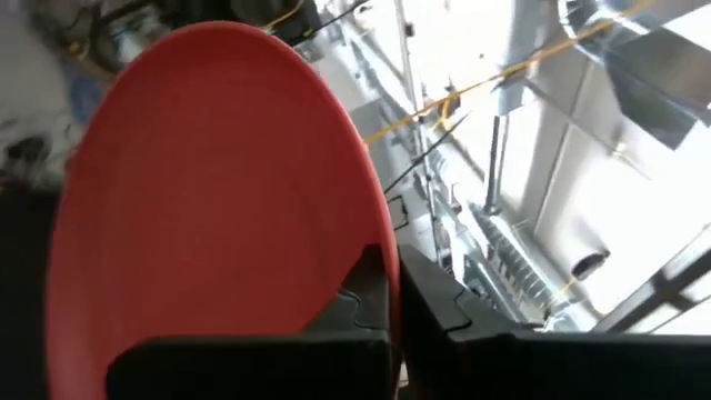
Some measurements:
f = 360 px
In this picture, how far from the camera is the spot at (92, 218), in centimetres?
The spot at (92, 218) sits about 17 cm away.
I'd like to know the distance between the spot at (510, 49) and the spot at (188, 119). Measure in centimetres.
I get 323 cm.
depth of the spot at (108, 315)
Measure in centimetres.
About 17 cm.
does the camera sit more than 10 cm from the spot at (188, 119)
Yes.
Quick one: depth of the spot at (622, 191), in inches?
107 in, roughly.
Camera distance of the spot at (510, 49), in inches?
113 in or so.
